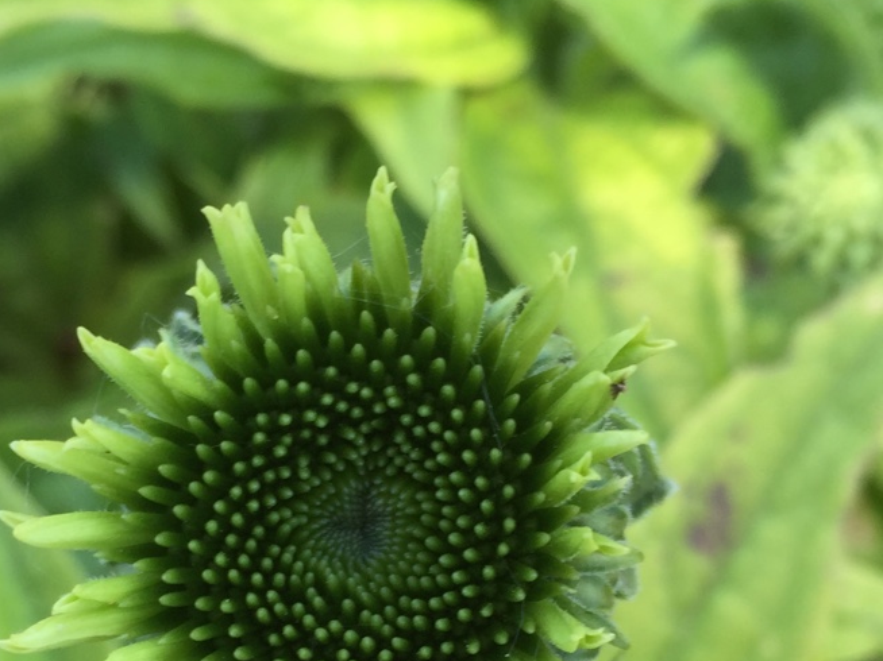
I'm trying to tell which is farther from the camera, the yellow-green leaf at (609, 228) or the spiky flower disc.
[A] the spiky flower disc [B] the yellow-green leaf
B
